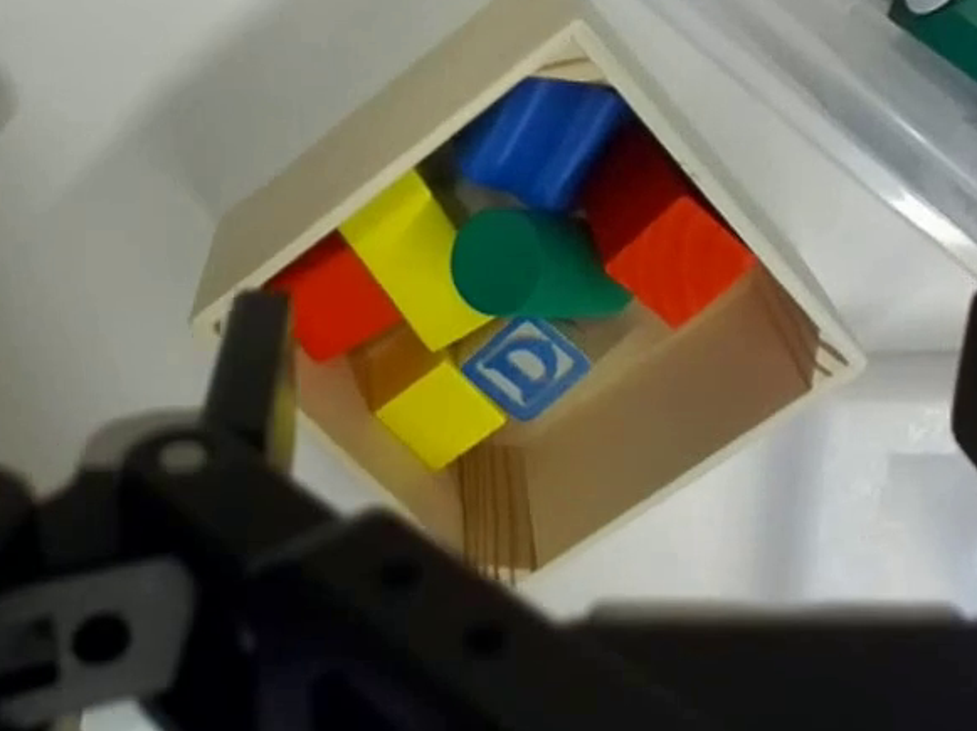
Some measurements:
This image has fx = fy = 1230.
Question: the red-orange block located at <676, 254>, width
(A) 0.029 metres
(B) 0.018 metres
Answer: (A)

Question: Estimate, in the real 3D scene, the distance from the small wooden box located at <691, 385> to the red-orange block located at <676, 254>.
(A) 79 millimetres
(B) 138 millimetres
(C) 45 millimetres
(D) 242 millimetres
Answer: (A)

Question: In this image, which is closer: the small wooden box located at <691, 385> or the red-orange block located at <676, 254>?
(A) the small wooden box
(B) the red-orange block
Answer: (B)

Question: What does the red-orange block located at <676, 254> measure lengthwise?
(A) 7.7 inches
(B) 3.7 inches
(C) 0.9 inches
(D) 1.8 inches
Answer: (D)

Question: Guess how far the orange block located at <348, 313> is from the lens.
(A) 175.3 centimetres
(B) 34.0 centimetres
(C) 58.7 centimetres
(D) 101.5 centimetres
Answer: (B)

